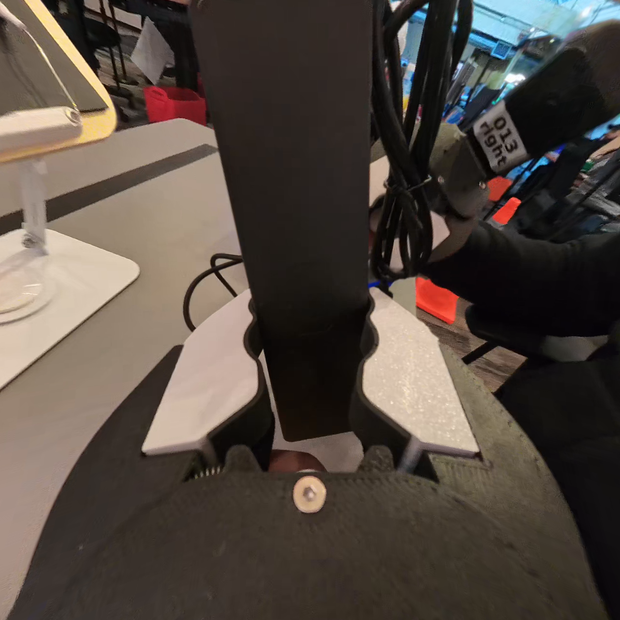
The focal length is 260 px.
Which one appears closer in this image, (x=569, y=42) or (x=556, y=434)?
(x=569, y=42)

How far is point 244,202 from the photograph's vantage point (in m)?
0.086

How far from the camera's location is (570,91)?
0.434 feet

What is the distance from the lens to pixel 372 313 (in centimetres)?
10.5

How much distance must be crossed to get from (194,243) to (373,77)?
41.3 centimetres

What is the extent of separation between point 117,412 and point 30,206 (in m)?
0.363

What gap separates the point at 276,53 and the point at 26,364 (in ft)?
1.111

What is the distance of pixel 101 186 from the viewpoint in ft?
1.542

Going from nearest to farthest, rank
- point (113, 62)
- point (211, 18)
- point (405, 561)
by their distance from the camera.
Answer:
point (405, 561), point (211, 18), point (113, 62)

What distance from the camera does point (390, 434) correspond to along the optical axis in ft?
0.212

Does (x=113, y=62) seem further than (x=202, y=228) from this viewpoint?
Yes

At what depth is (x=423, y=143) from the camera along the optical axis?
0.106 m

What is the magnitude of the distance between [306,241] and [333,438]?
9.99 inches

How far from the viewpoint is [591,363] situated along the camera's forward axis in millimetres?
290

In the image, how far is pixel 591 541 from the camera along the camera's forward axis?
20.3cm

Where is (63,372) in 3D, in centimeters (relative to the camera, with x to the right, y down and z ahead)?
(-24.0, 6.1, 25.8)

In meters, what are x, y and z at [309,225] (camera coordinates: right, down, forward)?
(0.000, -0.029, 0.091)

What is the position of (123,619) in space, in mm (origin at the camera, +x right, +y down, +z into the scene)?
(-26, 43, 36)

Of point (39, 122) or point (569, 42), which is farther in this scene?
point (39, 122)

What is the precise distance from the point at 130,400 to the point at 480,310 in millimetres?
465

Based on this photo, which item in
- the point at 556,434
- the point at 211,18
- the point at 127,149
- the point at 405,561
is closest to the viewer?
the point at 405,561

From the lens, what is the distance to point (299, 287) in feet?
0.334

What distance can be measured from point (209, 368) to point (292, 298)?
4.0 cm
